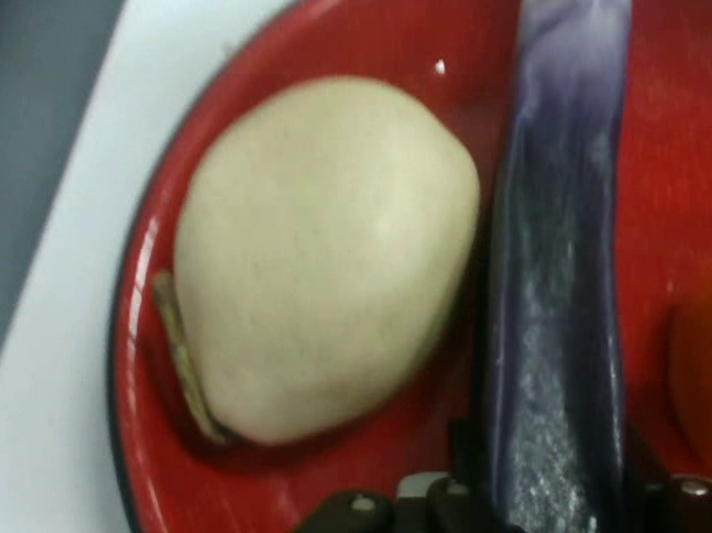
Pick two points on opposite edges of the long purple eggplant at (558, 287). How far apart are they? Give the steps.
Real size ≈ 2.6 cm
Edge pixels: (489, 287), (615, 287)
Apparent size = 615 - 489 = 126 px
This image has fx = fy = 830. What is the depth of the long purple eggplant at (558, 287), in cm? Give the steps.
Distance from the camera = focal length × real size / apparent size = 830 × 2.6 / 126 = 17.1 cm
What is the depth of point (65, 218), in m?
0.262
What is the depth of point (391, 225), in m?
0.190
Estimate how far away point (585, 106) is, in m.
0.181
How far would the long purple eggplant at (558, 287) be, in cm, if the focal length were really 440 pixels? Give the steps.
Distance from the camera = focal length × real size / apparent size = 440 × 2.6 / 126 = 9.1 cm
